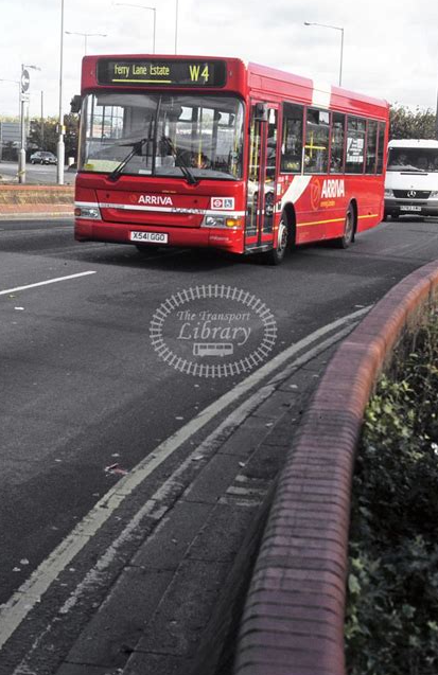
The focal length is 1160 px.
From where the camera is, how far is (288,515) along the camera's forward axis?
360 cm

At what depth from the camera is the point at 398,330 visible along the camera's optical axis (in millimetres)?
8022

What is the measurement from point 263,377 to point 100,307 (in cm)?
379

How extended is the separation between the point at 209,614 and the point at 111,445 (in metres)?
2.79

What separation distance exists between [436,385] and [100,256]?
39.3ft

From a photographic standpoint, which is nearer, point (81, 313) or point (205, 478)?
point (205, 478)

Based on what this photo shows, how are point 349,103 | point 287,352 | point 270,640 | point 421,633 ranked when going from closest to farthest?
1. point 270,640
2. point 421,633
3. point 287,352
4. point 349,103

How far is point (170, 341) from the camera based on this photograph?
11.3 metres

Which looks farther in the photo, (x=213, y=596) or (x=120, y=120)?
(x=120, y=120)

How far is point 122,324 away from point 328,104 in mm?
9684

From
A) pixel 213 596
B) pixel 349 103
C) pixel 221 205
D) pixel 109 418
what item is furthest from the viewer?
pixel 349 103

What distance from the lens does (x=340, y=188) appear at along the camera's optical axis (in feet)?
71.6

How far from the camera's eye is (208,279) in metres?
16.6

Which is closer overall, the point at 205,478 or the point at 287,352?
the point at 205,478

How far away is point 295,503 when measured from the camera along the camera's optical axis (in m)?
3.71

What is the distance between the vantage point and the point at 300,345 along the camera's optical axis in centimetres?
1144

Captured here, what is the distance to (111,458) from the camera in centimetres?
715

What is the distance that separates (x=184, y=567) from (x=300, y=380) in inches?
176

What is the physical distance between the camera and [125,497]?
250 inches

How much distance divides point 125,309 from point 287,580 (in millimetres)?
10149

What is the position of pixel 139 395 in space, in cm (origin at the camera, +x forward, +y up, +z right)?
(894, -45, -61)

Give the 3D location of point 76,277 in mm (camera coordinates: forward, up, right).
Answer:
(15877, 826, -1943)

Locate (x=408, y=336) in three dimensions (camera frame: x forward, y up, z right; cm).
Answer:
(873, 1, 143)
